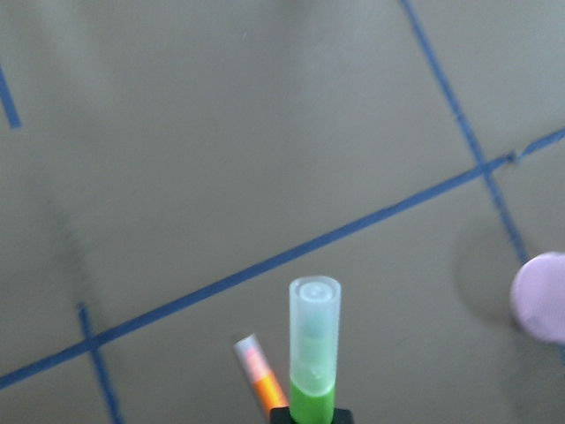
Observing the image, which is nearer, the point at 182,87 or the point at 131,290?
the point at 131,290

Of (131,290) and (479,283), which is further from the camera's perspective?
(479,283)

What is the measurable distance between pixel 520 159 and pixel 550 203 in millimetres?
54

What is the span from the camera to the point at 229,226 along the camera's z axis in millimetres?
381

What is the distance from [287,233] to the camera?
0.385 m

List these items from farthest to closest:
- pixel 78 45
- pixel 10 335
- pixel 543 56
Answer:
pixel 543 56 → pixel 78 45 → pixel 10 335

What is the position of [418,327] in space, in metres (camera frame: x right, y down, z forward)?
(0.127, 0.106, 0.385)

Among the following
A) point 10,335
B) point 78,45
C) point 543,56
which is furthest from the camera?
point 543,56

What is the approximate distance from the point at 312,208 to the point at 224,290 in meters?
0.112

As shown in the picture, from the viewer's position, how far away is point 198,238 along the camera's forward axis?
0.377m

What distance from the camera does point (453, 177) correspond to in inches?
16.09

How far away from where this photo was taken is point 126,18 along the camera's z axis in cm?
39.8

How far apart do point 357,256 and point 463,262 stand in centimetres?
10.4

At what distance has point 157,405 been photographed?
0.354 m

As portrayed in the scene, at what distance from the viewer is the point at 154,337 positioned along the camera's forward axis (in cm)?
36.2

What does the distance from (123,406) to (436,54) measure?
0.450 meters

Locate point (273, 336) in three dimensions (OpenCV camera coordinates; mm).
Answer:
(-9, 111, 371)

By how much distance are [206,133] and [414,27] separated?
24.3cm

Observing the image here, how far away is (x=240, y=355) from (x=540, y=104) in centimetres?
39.6

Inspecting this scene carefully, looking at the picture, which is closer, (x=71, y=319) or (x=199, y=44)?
(x=71, y=319)

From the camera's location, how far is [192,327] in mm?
366

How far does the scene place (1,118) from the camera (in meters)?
0.375

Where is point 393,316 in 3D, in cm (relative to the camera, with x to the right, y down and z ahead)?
(10.3, 9.6, 38.4)
